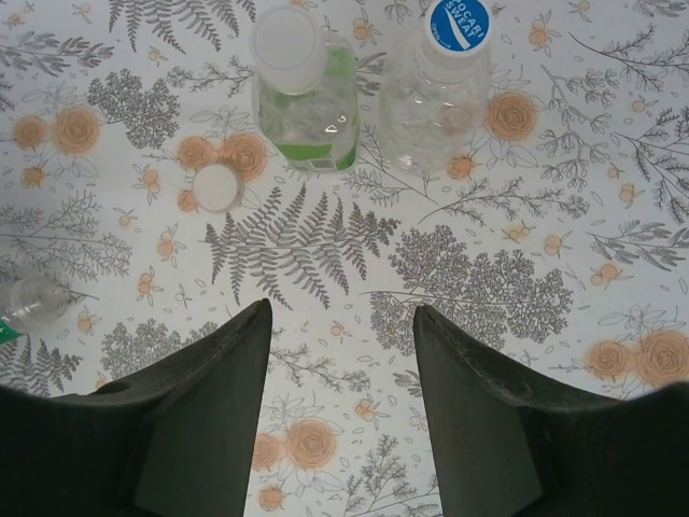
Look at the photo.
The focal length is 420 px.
Which direction, right or left, gets the white cap at (215, 185) over to the blue cap at (459, 24)? right
Imagine sliding the green bottle at (312, 119) to where the blue cap at (459, 24) is: how far left/right, up/down and forward/back does it go, by the camera's axes? Measure in inches. 2.5 inches right, 1.0 inches up and 1.9 inches back
Relative to where the white cap at (215, 185) is in the frame, is the blue cap at (459, 24) up or down? up
